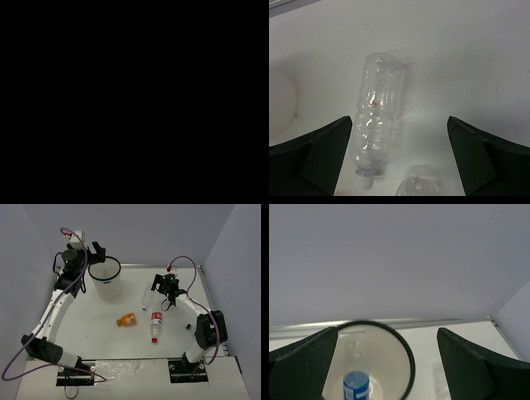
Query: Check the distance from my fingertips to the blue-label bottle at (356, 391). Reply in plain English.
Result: 9.9in from the fingertips.
